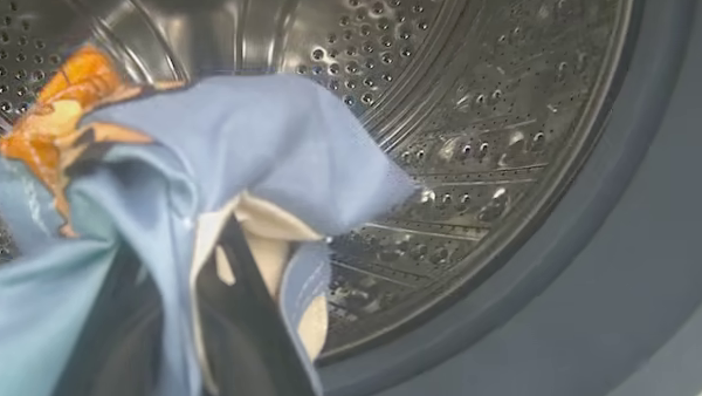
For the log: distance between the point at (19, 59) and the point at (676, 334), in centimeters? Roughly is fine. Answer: 45 centimeters
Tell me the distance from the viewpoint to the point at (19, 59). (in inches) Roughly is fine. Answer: 17 inches
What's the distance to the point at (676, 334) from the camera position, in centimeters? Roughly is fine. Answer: 19 centimeters
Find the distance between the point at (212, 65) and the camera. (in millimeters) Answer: 453 millimeters
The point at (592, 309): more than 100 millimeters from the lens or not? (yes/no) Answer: yes
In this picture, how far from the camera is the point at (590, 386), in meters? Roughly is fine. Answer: 0.21 meters
